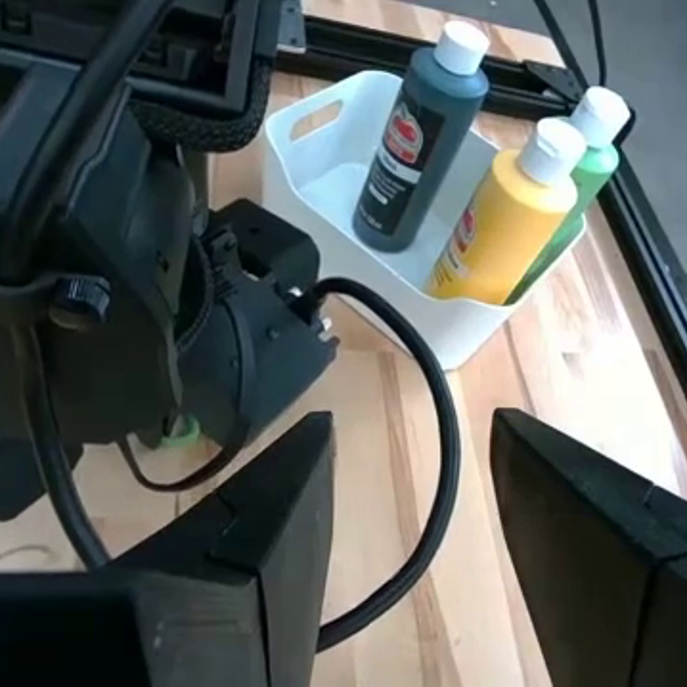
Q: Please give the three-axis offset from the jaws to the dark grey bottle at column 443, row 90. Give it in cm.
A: right by 3 cm, up by 6 cm, forward by 29 cm
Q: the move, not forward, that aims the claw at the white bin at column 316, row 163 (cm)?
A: left by 5 cm, up by 2 cm
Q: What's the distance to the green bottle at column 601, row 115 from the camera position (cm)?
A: approx. 34 cm
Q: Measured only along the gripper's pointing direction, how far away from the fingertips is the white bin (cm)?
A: approx. 39 cm
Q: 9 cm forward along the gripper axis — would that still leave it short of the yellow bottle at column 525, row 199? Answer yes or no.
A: yes
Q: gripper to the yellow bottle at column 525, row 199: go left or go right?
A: right
